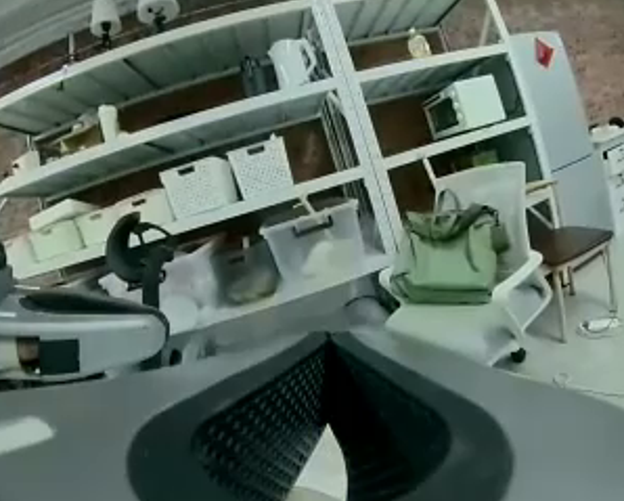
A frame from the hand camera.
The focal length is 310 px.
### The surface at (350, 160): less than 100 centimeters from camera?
no

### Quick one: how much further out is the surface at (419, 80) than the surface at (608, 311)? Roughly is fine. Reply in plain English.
The distance from the camera to the surface at (419, 80) minus the distance to the surface at (608, 311) comes out to 43 centimeters.

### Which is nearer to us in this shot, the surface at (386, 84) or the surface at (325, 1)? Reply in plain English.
When the surface at (386, 84) and the surface at (325, 1) are compared by distance to the camera, the closer is the surface at (325, 1).

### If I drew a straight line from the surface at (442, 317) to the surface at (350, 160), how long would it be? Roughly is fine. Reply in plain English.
Measured point to point, the surface at (442, 317) and the surface at (350, 160) are 116 centimeters apart.

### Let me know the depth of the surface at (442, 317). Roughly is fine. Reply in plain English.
In camera coordinates, the surface at (442, 317) has a depth of 105 centimeters.

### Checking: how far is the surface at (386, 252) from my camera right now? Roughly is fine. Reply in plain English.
The camera sees the surface at (386, 252) at a depth of 139 centimeters.

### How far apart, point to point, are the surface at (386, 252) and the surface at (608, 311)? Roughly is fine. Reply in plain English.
The estimated distance from the surface at (608, 311) to the surface at (386, 252) is 114 centimeters.

